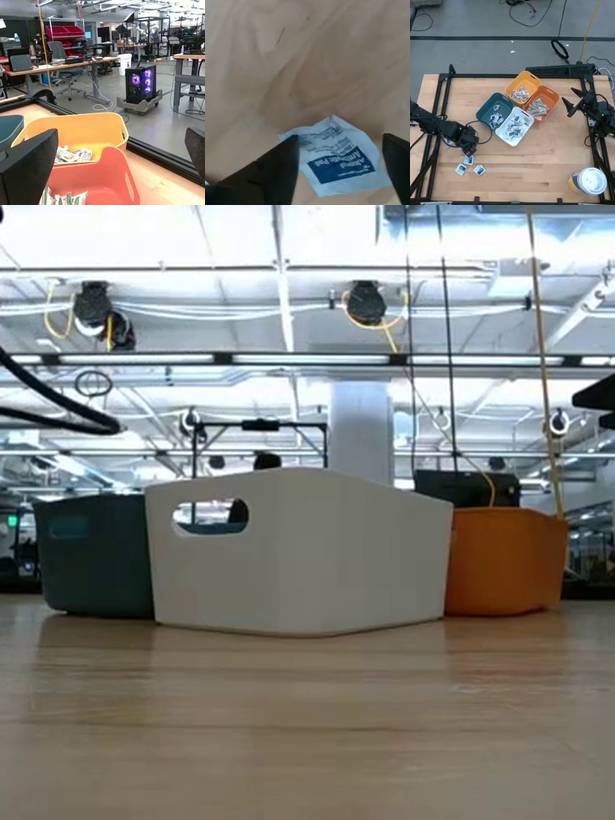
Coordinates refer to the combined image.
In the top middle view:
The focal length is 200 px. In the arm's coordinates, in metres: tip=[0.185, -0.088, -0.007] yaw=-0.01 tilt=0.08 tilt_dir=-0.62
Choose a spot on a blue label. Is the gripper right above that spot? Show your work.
Blue label: pixel (334, 156)
Where the gripper would land: (339, 140)
Gap right in the picture ≈ -0.002 m
Gap up in the picture ≈ -0.009 m
Picture right, in the arm's axes = (cos(yaw), sin(yaw)) = (cos(-0.01), sin(-0.01)) = (1.000, -0.010)
Picture up, in the arm's axes = (-sin(yaw), cos(yaw)) = (0.010, 1.000)
Move = gap right · picture right + gap up · picture up = -0.002 · (1.000, -0.010) + (-0.009) · (0.010, 1.000) = (-0.002, -0.009) m
Target = tip + move = (0.185, -0.088) + (-0.002, -0.009) = (0.183, -0.097) m
Length of the move = √((-0.002)² + (-0.009)²) = 0.009 m
Lined up (within 0.02 m)? 0.009 < 0.02, so yes
